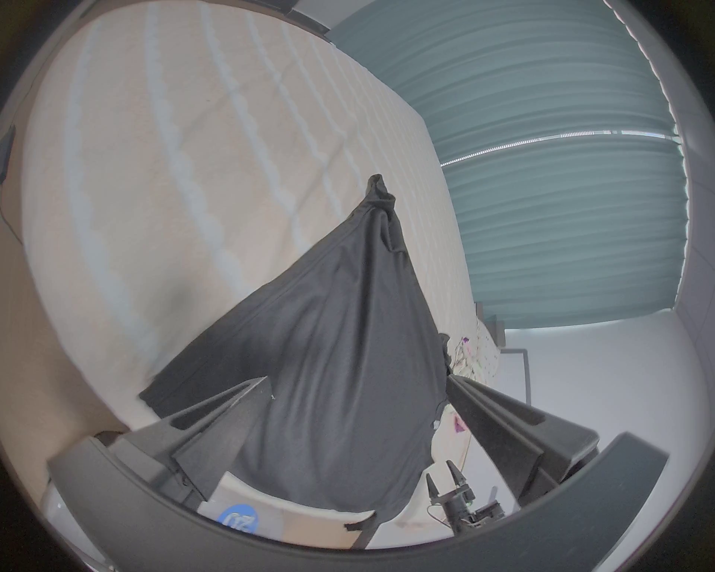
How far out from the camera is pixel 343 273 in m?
0.220

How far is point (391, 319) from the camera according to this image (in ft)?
0.975

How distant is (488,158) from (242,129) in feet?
5.361

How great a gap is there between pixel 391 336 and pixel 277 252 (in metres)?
0.212

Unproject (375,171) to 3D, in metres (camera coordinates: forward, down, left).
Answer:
(0.327, -0.215, -0.034)

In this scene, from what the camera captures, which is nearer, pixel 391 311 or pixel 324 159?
pixel 324 159

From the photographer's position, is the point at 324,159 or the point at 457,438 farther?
the point at 457,438

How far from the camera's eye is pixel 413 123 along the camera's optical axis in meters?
0.698

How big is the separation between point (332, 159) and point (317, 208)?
3.50 inches

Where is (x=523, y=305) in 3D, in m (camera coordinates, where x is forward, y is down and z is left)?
(1.524, 0.188, -1.626)

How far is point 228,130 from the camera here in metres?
0.120

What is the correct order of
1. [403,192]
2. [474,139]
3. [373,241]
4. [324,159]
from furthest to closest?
1. [474,139]
2. [403,192]
3. [373,241]
4. [324,159]

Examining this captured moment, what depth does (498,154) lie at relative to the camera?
3.369 ft

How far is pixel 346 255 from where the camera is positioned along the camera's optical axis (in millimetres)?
227

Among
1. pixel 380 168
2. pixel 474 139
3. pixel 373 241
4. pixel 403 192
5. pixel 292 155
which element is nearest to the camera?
pixel 292 155

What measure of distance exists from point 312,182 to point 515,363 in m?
2.030

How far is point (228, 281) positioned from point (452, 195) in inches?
66.11

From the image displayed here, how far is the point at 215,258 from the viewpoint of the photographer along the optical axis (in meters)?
0.119

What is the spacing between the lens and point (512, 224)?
123.1 cm

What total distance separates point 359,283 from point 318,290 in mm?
68

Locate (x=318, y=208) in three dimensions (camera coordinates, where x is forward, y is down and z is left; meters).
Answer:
(0.205, -0.087, 0.043)

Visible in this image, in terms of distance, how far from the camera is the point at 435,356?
45.5 cm
